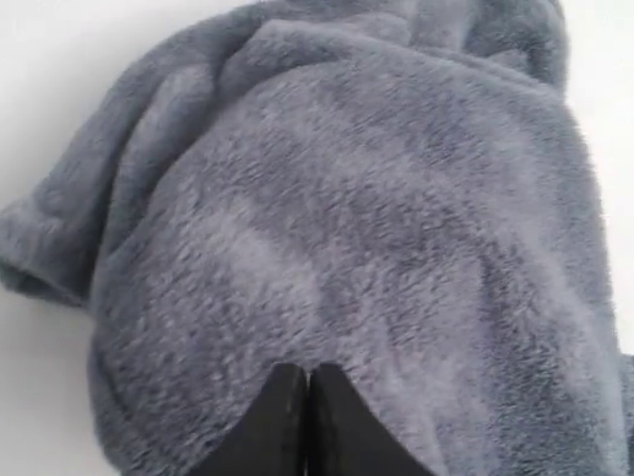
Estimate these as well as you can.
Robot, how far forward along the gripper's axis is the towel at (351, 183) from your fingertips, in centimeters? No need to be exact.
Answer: About 9 cm
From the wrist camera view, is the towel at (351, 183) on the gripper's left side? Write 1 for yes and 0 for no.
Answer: 0
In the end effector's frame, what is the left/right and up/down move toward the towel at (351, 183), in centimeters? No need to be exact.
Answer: 2 cm right; 3 cm up
